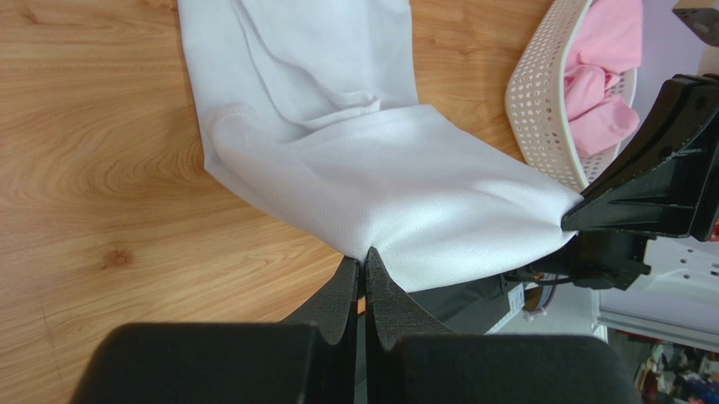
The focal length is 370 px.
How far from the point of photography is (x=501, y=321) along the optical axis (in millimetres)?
522

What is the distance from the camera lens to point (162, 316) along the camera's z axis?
0.794 feet

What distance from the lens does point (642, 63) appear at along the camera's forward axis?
658 mm

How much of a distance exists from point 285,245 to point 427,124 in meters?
0.170

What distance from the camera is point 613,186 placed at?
0.822 feet

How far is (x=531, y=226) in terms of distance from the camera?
0.783ft

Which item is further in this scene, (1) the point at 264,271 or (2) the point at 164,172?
(1) the point at 264,271

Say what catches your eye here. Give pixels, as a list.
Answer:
- white t-shirt (397, 180)

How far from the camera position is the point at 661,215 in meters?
0.256

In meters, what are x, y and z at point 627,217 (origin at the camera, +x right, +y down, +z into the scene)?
(0.189, 0.009, 0.260)

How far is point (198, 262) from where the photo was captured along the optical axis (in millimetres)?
256

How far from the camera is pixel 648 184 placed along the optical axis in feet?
0.809

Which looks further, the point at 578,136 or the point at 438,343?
the point at 578,136

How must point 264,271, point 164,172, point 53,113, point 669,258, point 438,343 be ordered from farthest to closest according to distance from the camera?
point 669,258
point 264,271
point 164,172
point 53,113
point 438,343

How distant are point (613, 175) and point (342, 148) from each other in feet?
0.657

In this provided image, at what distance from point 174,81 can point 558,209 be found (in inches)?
11.16

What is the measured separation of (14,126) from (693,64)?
87.7 cm

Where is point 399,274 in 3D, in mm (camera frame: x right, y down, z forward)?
(16, 31, 164)
